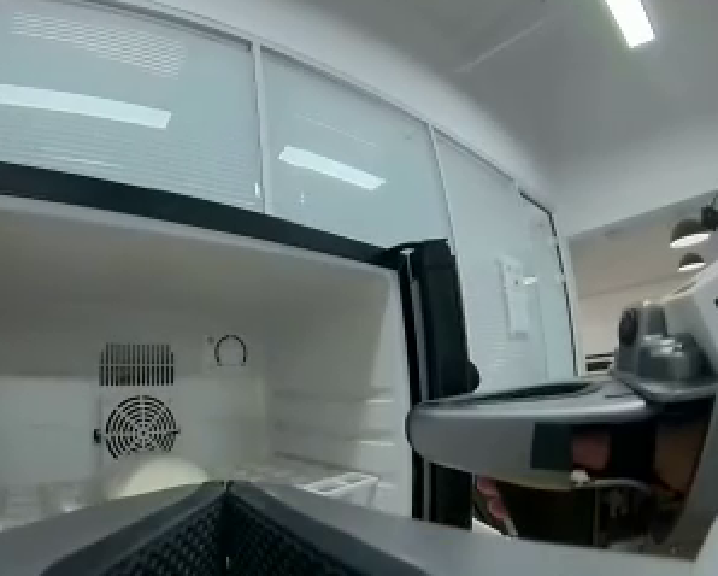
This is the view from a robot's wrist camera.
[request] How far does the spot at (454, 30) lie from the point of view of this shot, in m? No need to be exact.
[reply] It's about 2.45 m away.
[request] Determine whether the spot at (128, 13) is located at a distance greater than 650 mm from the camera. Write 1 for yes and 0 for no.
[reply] 1
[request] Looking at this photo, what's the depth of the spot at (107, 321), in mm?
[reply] Depth: 312 mm.
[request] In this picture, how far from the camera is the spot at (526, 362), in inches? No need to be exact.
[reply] It's roughly 92 in from the lens.
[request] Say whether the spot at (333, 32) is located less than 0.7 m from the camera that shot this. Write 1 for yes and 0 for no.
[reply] 0
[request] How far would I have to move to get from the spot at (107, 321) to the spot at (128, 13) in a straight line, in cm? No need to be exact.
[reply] About 130 cm, straight-line.
